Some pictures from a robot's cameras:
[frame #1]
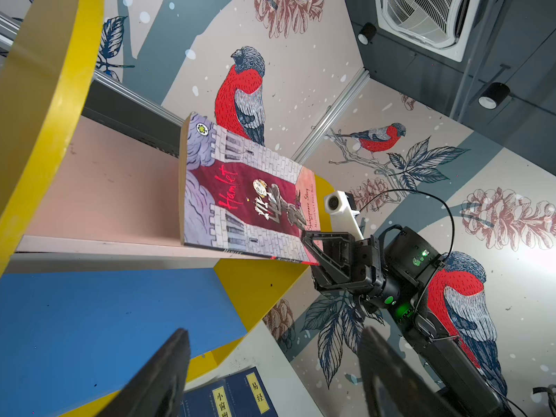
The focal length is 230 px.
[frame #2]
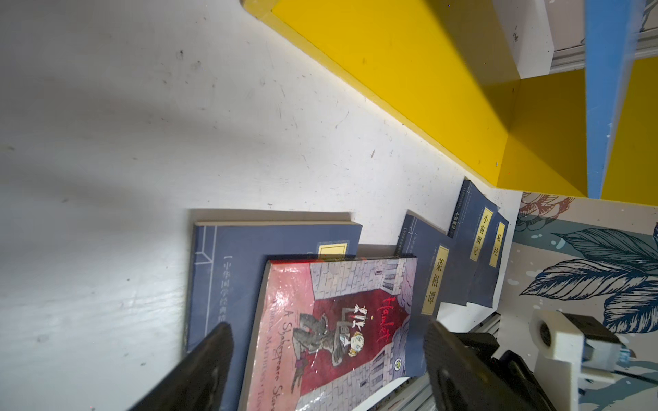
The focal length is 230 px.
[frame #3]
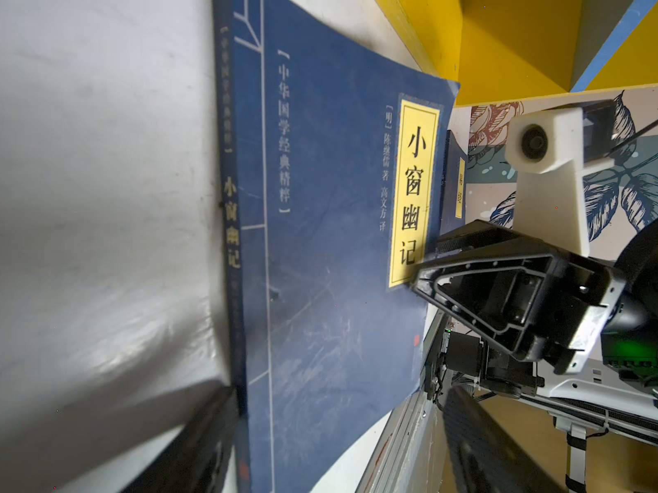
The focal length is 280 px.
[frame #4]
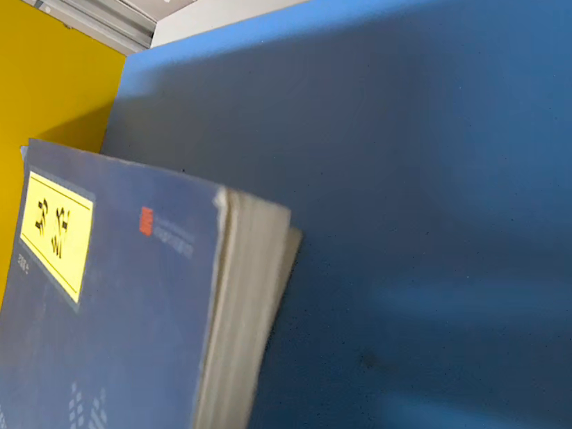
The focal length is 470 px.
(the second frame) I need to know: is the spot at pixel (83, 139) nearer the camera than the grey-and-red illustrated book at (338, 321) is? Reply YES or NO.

YES

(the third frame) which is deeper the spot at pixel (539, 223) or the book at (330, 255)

It would be the spot at pixel (539, 223).

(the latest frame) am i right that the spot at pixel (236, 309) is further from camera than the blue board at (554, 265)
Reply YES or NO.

NO

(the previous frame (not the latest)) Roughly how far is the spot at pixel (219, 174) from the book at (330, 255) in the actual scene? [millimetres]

They're about 53 mm apart.

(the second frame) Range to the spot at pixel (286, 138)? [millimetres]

Roughly 161 mm from the viewpoint.

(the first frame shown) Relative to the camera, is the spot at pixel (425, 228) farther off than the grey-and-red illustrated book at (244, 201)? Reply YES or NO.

YES

